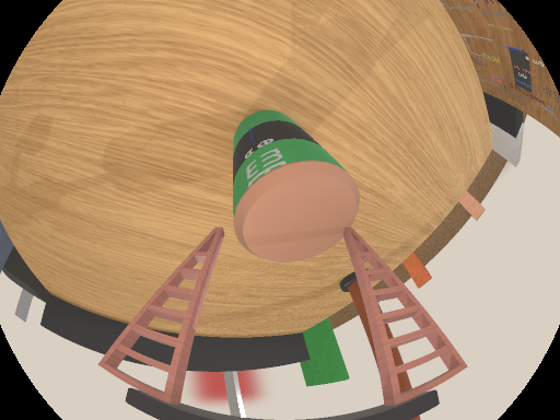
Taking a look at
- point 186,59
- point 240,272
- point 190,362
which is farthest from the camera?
point 190,362

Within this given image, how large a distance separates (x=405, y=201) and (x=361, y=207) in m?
0.107

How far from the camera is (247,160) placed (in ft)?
0.301

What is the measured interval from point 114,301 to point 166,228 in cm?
40.3

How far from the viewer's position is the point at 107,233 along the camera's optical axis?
0.202 m

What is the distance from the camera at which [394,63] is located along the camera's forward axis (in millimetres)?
138

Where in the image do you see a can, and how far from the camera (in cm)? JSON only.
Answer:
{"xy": [288, 190], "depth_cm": 7.4}

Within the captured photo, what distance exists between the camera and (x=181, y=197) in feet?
0.654

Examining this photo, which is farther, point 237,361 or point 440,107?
point 237,361

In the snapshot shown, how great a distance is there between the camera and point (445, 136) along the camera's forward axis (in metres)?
0.214

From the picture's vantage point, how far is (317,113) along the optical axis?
0.559ft

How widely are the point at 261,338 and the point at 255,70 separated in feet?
2.982

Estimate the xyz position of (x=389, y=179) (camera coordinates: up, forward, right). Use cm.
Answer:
(4.6, 25.1, 16.8)

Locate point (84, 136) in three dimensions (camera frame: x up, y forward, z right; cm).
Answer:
(8.1, 11.5, -21.5)

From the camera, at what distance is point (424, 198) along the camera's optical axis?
0.307 metres

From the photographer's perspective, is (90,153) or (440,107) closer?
(90,153)

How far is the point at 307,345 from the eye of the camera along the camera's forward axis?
1517 mm

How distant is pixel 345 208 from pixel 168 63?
0.593 ft
